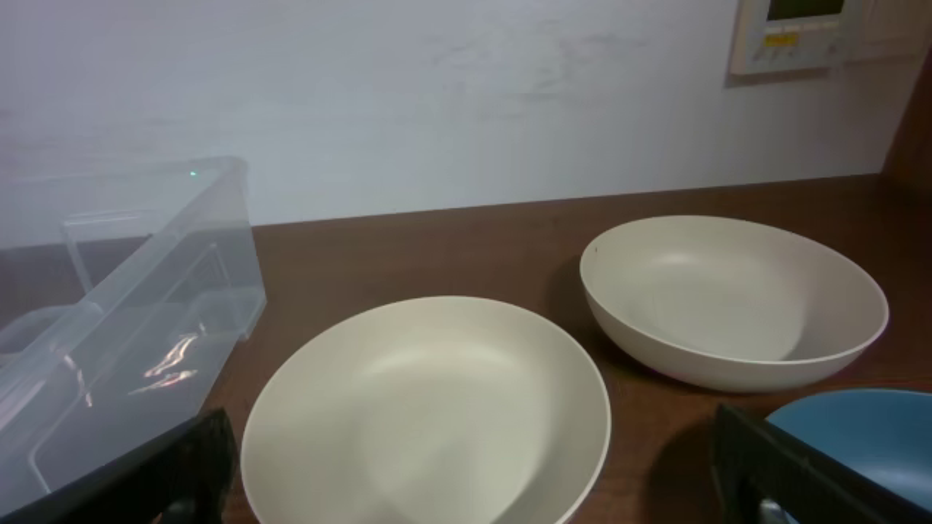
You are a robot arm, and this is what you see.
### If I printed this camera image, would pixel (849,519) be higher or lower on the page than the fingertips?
Lower.

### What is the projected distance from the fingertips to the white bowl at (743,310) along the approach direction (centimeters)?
About 26.6 cm.

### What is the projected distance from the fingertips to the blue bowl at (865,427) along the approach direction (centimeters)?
About 11.5 cm.

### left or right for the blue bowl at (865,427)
Right.

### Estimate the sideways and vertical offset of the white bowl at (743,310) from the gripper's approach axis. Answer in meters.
Right: 0.231 m; down: 0.128 m.

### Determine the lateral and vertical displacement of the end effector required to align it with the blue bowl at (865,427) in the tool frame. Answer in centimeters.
Right: 20.9 cm; down: 10.9 cm.

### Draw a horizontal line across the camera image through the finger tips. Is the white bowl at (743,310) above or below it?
Above.

